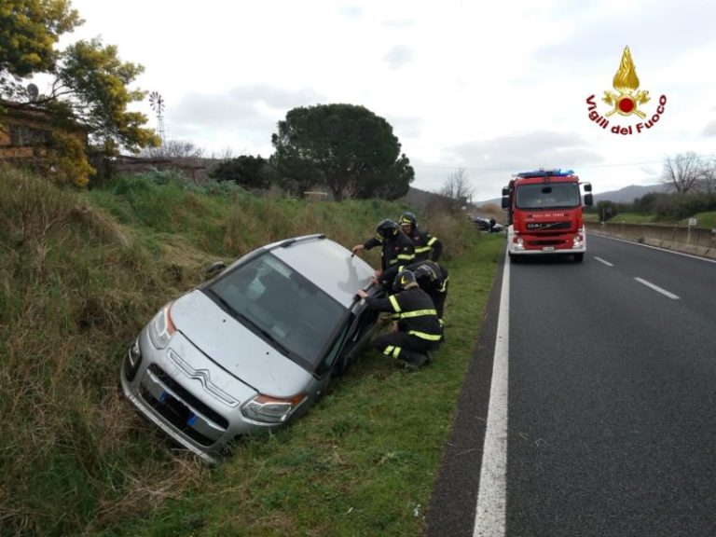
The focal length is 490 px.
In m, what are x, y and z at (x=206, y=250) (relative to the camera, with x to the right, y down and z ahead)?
(-2.88, -0.35, 9.33)

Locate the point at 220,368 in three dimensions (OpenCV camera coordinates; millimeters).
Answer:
(-1115, 813, 3980)

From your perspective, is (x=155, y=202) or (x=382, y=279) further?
(x=155, y=202)

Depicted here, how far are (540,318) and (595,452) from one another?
4393mm

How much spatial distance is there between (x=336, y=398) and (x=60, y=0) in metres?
10.3

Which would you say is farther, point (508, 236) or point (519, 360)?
point (508, 236)

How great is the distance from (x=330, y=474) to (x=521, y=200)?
43.7 ft

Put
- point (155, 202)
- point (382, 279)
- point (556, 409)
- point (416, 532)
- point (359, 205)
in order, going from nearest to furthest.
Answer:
point (416, 532) < point (556, 409) < point (382, 279) < point (155, 202) < point (359, 205)

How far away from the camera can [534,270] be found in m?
13.6

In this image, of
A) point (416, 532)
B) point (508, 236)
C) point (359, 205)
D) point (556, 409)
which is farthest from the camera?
point (359, 205)

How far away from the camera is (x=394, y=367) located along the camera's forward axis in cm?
552

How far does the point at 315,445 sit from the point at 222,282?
2374 millimetres

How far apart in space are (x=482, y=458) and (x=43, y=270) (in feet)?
15.5

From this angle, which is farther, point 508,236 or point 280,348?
point 508,236

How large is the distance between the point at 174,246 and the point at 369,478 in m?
6.32

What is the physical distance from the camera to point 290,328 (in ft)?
15.6

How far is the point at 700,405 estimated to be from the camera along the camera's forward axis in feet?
13.8

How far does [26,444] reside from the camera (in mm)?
3262

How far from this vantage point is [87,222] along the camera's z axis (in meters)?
6.62

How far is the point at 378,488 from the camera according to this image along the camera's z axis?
9.82ft

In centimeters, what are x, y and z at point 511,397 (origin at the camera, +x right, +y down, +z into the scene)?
(139, 117, 445)

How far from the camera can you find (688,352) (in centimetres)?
562

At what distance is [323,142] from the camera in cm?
3269
